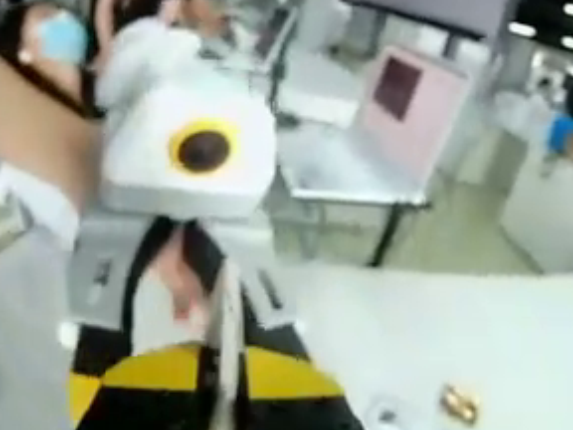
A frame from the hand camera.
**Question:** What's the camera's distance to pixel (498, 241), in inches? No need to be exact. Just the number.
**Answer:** 114

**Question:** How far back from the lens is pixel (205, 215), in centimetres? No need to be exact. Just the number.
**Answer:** 19

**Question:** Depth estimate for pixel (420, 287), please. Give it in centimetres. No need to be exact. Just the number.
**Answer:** 75

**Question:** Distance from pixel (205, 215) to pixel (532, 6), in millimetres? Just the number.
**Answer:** 5654

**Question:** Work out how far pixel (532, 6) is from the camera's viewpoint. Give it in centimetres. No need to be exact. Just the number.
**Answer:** 417

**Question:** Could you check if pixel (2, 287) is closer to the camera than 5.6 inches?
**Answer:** nope

